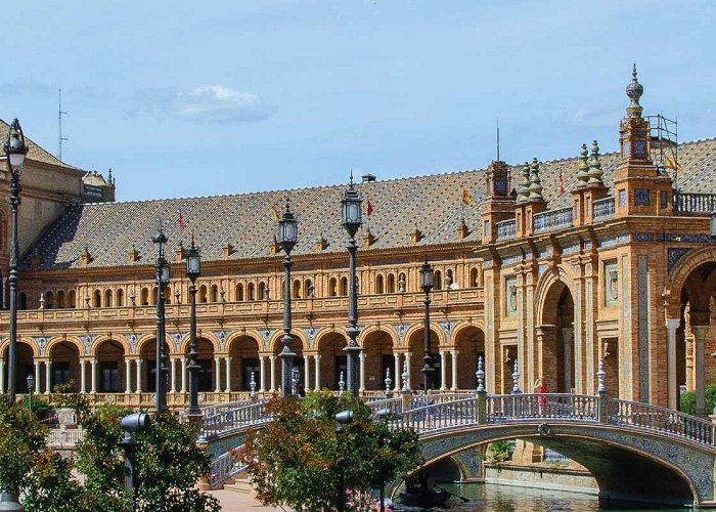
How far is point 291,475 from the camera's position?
1654 inches

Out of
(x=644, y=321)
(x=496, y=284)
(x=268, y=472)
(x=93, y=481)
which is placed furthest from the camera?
(x=496, y=284)

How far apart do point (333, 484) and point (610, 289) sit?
25482 millimetres

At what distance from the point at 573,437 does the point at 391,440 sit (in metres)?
12.9

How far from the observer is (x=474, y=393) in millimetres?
59188

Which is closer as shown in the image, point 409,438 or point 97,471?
point 97,471

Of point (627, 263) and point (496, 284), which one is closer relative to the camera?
point (627, 263)

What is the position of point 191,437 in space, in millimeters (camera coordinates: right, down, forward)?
(-3239, 3538, 38000)

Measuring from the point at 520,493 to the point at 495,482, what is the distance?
4473 millimetres

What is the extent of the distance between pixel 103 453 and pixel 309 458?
6.06 m

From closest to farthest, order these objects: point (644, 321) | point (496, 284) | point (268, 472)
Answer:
point (268, 472)
point (644, 321)
point (496, 284)

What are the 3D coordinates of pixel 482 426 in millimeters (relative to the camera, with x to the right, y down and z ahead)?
(3567, 4888, 55969)

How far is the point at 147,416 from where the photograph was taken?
111 feet

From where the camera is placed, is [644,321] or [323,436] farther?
[644,321]

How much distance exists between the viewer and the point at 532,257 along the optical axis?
72.8 meters

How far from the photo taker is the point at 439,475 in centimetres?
7488

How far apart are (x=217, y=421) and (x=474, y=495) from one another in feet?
33.9

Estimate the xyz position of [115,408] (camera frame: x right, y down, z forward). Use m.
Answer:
(-4.96, 3.10, 39.81)

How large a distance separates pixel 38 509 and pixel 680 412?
2929cm

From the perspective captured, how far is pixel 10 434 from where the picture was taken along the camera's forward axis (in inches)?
1551

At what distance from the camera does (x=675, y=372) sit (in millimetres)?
63531

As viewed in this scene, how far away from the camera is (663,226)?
63.5 meters

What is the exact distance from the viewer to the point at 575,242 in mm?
68375
